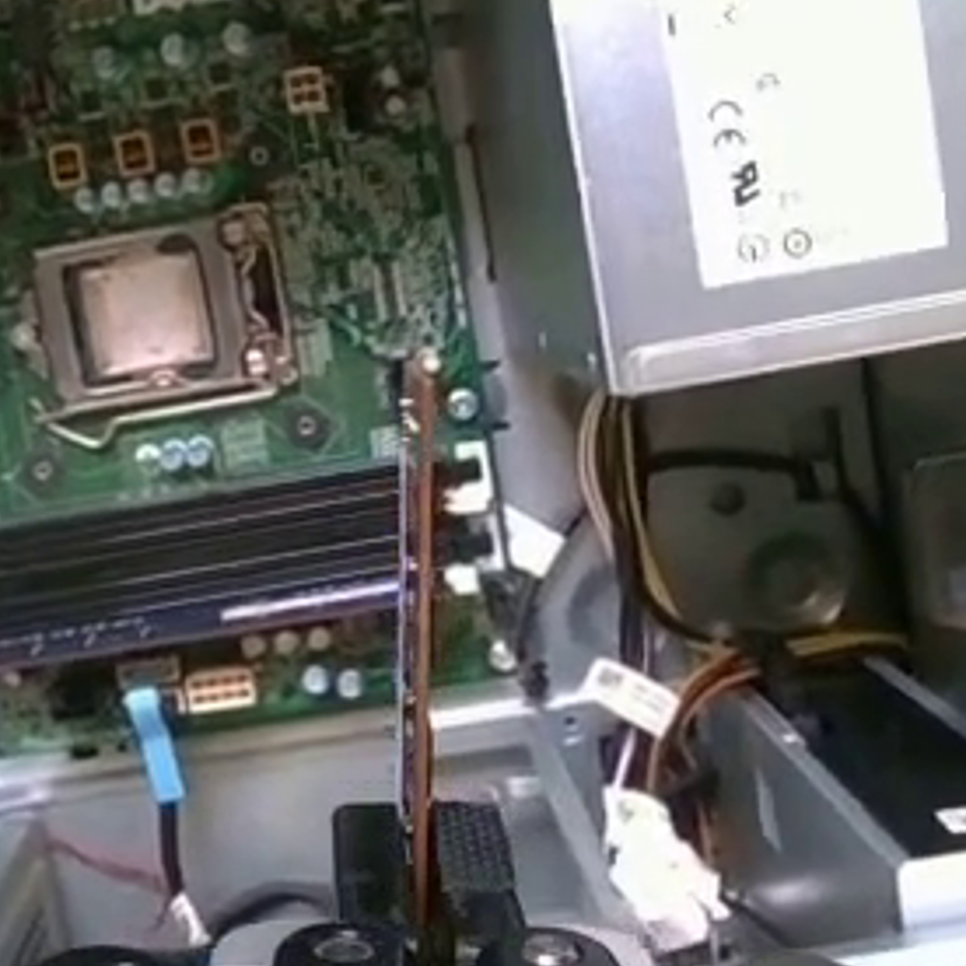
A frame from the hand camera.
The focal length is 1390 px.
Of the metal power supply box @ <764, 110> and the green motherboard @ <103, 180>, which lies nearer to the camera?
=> The metal power supply box is the nearer one.
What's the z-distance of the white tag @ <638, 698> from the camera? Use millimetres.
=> The white tag @ <638, 698> sits about 365 millimetres away.
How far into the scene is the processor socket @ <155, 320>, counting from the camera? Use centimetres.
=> That's 37.8 centimetres.
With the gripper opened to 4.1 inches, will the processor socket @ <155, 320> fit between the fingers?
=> yes
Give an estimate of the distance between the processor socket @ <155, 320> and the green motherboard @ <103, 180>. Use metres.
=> roughly 0.041 metres
